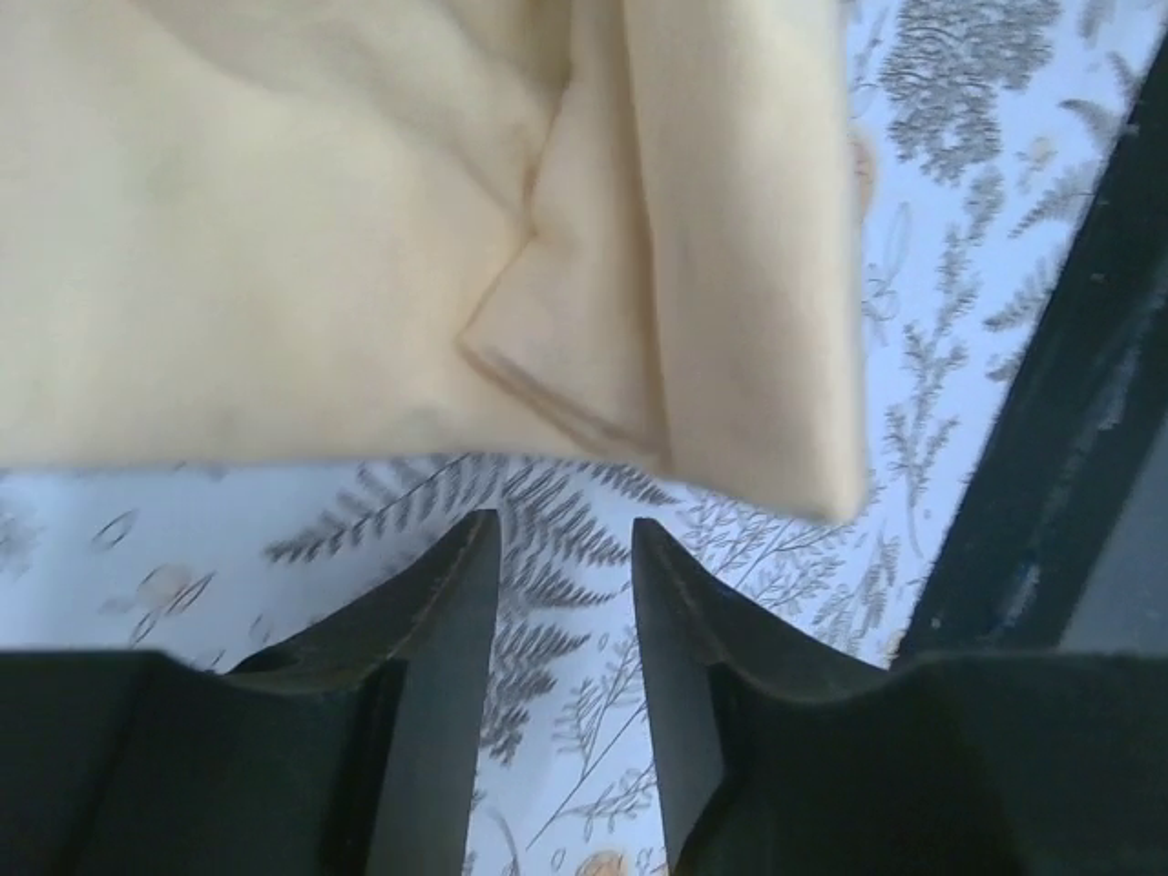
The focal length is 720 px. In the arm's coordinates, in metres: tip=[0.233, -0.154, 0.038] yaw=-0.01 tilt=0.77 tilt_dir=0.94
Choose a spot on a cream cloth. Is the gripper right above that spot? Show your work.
Cream cloth: pixel (311, 229)
Where the gripper would land: (513, 496)
Error right in the picture ≈ -0.042 m
Error up in the picture ≈ 0.061 m
Picture right, in the arm's axes = (cos(yaw), sin(yaw)) = (cos(-0.01), sin(-0.01)) = (1.000, -0.010)
Picture up, in the arm's axes = (-sin(yaw), cos(yaw)) = (0.010, 1.000)
Move = error right * picture right + error up * picture up = -0.042 * (1.000, -0.010) + 0.061 * (0.010, 1.000) = (-0.041, 0.061) m
Goal = tip + move = (0.233, -0.154) + (-0.041, 0.061) = (0.192, -0.093) m
Length of the move = sqrt((-0.041)^2 + 0.061^2) = 0.073 m
Lined up (within 0.02 m)? 0.073 >= 0.02, so no
